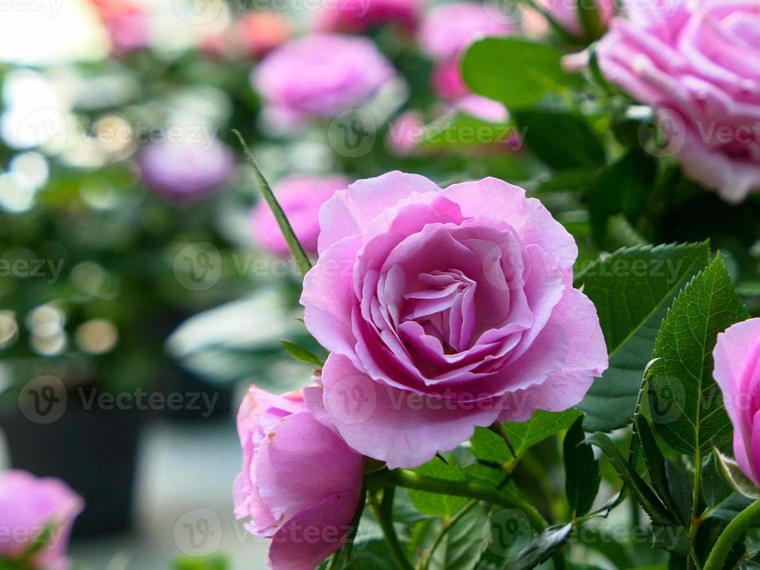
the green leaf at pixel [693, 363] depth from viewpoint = 28.0 cm
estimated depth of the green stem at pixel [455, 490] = 28.8 cm
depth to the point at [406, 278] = 27.4 cm
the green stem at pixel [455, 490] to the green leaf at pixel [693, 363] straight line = 5.8 cm
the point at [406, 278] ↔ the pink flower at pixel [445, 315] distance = 1.1 cm
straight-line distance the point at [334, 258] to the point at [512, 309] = 3.7 cm
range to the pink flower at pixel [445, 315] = 27.3 cm
